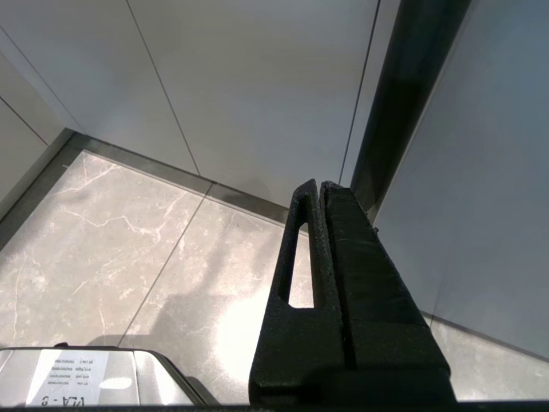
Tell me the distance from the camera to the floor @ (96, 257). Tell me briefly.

33.4 in, roughly.

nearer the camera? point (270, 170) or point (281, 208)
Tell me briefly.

Looks like point (270, 170).

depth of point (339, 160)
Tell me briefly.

It's roughly 21.8 in from the lens.

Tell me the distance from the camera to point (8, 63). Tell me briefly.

28.0 in from the camera.

